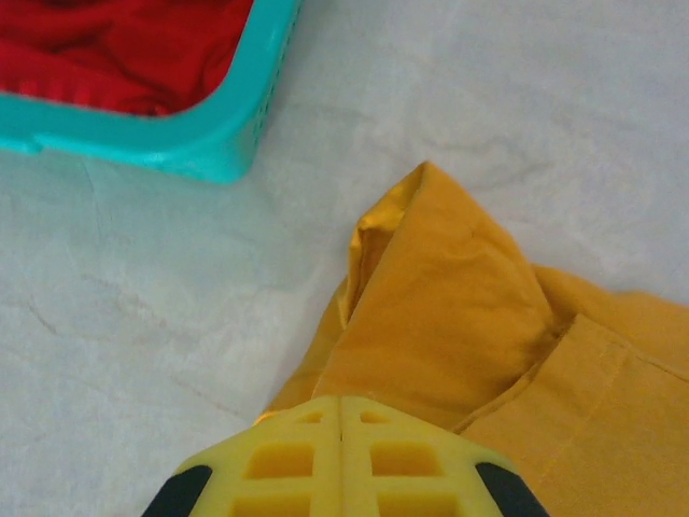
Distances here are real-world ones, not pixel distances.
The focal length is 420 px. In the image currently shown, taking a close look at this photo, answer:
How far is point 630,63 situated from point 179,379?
30.3 centimetres

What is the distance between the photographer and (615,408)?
19.0 centimetres

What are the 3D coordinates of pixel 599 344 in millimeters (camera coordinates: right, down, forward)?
(121, 39, 195)

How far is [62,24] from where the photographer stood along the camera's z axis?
204mm

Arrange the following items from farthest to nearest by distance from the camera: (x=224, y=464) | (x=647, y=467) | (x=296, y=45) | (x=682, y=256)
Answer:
1. (x=296, y=45)
2. (x=682, y=256)
3. (x=647, y=467)
4. (x=224, y=464)

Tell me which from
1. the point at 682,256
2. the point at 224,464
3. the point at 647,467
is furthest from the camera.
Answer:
the point at 682,256

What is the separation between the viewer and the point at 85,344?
21.2cm

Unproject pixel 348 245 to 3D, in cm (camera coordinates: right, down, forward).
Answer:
(0.5, -0.8, 22.0)

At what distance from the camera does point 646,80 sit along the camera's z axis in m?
0.239

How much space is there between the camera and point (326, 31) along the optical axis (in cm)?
25.5

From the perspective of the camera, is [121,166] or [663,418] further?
[121,166]

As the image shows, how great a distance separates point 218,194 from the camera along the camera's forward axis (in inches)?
9.06

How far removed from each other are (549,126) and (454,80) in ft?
0.194

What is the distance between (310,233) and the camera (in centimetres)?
22.3

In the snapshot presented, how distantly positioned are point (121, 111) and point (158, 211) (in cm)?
7.7

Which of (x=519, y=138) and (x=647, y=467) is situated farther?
(x=519, y=138)

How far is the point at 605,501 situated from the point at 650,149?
18.0 centimetres

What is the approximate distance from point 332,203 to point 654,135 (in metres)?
0.181

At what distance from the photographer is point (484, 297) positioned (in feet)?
0.654

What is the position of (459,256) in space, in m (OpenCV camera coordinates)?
(0.056, -0.001, 0.197)

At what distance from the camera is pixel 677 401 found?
0.624 ft

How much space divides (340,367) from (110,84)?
6.00 inches

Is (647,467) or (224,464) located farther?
(647,467)
